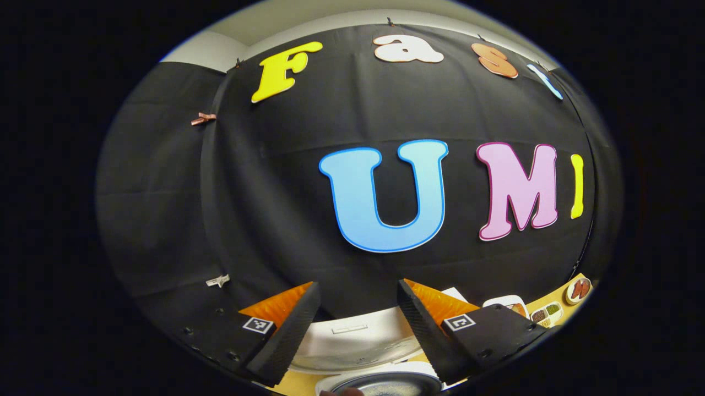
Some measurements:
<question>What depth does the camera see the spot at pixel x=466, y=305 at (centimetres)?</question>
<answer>approximately 7.6 centimetres</answer>
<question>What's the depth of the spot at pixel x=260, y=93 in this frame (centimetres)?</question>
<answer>approximately 46.1 centimetres</answer>
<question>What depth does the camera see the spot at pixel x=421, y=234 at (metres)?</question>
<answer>approximately 0.411 metres</answer>
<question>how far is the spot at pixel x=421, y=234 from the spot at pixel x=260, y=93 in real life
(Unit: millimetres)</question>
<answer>approximately 741 millimetres</answer>
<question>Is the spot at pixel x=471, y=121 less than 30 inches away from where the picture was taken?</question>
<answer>yes</answer>
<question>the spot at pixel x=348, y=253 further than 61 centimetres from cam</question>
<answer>no</answer>
